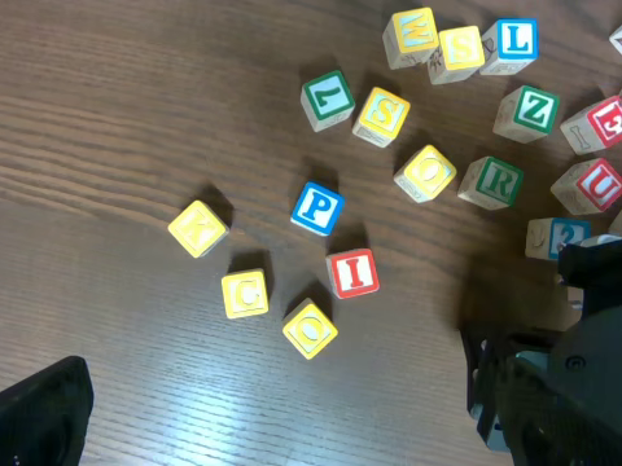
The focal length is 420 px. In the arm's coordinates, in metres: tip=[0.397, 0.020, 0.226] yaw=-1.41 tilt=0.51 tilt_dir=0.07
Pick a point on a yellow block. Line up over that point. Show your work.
Yellow block: pixel (242, 285)
Spot straight below the gripper: (273, 292)
Offset right in the image ≈ -0.022 m
Offset up in the image ≈ 0.007 m
Image right, in the arm's axes = (cos(yaw), sin(yaw)) = (cos(-1.41), sin(-1.41)) = (0.160, -0.987)
Image up, in the arm's axes = (-sin(yaw), cos(yaw)) = (0.987, 0.160)
Move = offset right × image right + offset up × image up = -0.022 × (0.160, -0.987) + 0.007 × (0.987, 0.160) = (0.003, 0.023) m
Goal = tip + move = (0.397, 0.020) + (0.003, 0.023) = (0.400, 0.043) m
Distance to move = √(0.003² + 0.023²) = 0.023 m
Lined up before the move (within 0.02 m)? 0.023 ≥ 0.02, so no
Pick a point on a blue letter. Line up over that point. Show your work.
Blue letter: pixel (320, 202)
Spot straight below the gripper: (273, 292)
Offset right in the image ≈ 0.032 m
Offset up in the image ≈ 0.066 m
Image right, in the arm's axes = (cos(yaw), sin(yaw)) = (cos(-1.41), sin(-1.41)) = (0.160, -0.987)
Image up, in the arm's axes = (-sin(yaw), cos(yaw)) = (0.987, 0.160)
Move = offset right × image right + offset up × image up = 0.032 × (0.160, -0.987) + 0.066 × (0.987, 0.160) = (0.070, -0.021) m
Goal = tip + move = (0.397, 0.020) + (0.070, -0.021) = (0.467, -0.001) m
Distance to move = √(0.070² + (-0.021)²) = 0.073 m
Lined up before the move (within 0.02 m)? 0.073 ≥ 0.02, so no
